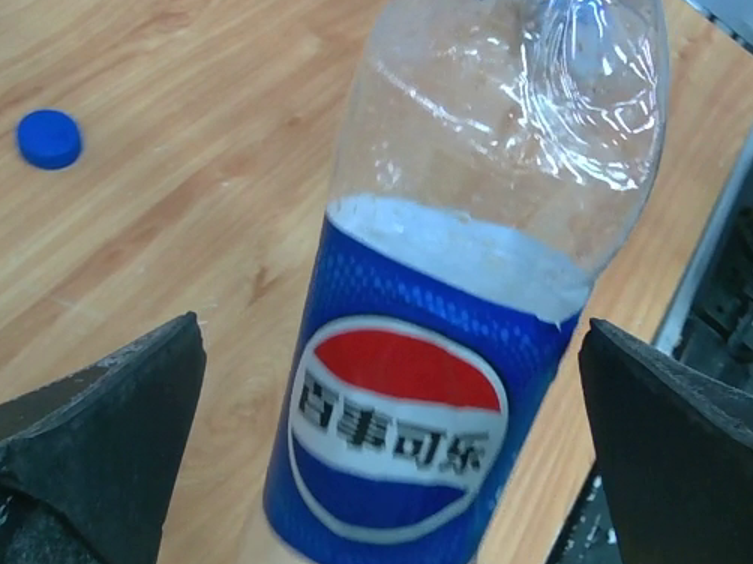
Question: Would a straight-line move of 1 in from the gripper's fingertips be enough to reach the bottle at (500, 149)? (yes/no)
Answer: No

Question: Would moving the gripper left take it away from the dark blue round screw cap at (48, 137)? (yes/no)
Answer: No

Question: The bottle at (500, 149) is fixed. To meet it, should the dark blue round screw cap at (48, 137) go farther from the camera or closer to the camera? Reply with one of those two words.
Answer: closer

